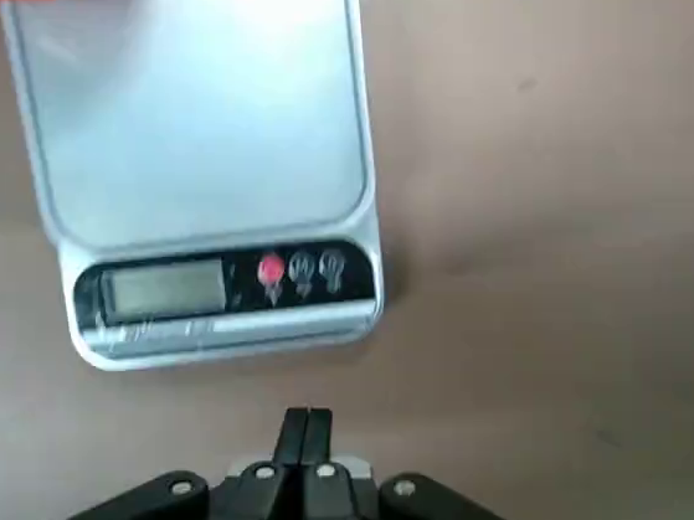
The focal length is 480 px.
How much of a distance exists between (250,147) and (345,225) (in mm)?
54

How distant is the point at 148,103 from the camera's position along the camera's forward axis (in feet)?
0.668

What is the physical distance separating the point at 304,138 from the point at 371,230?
0.055 m

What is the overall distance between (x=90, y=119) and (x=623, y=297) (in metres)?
0.286

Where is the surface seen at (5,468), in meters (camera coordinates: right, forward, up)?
(-0.177, 0.239, -0.108)

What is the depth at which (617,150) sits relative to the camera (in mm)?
267

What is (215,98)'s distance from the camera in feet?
0.678

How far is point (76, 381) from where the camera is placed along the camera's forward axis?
0.789ft

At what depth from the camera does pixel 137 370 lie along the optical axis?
0.244 meters

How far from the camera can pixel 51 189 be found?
20.1 centimetres

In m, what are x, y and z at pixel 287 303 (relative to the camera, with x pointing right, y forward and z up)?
(-0.029, 0.232, -0.021)

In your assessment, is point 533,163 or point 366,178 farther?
point 533,163

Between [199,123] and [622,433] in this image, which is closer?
[199,123]

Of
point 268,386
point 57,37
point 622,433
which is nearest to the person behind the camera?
point 57,37

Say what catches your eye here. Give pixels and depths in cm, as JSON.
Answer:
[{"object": "scale", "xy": [205, 174], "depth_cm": 20.8}]

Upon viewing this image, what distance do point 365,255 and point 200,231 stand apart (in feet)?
0.255

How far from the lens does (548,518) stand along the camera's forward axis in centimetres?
27.8

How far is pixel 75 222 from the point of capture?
203 millimetres
